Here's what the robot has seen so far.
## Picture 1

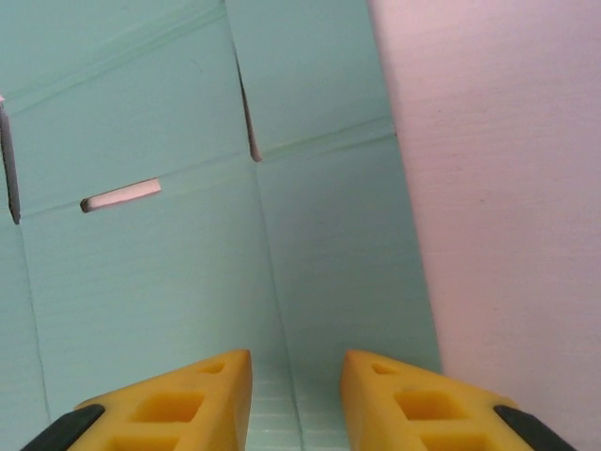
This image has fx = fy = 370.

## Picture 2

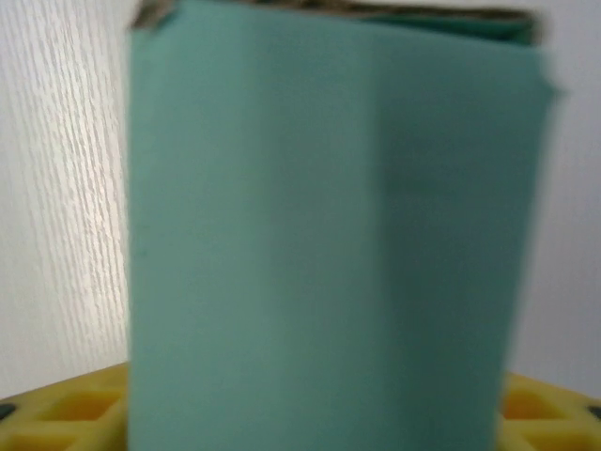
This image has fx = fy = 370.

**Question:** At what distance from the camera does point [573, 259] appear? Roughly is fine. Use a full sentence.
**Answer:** Point [573, 259] has a depth from the camera of 0.15 m.

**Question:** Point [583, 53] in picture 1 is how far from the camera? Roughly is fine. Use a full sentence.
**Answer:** Measured from the camera, point [583, 53] in picture 1 is 0.07 m away.

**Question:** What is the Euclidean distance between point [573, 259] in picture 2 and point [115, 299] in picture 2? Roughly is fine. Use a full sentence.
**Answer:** The distance from point [573, 259] in picture 2 to point [115, 299] in picture 2 is 0.18 m.

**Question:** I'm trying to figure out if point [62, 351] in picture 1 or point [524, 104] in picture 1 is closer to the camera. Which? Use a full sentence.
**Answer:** Between point [62, 351] in picture 1 and point [524, 104] in picture 1, the one that comes first in depth is point [524, 104] in picture 1.

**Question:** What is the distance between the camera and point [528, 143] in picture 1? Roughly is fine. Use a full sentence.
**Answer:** From the lens, point [528, 143] in picture 1 is about 0.08 m away.

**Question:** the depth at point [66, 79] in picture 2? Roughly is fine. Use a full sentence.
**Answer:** From where the picture was taken, point [66, 79] in picture 2 is about 0.12 m away.

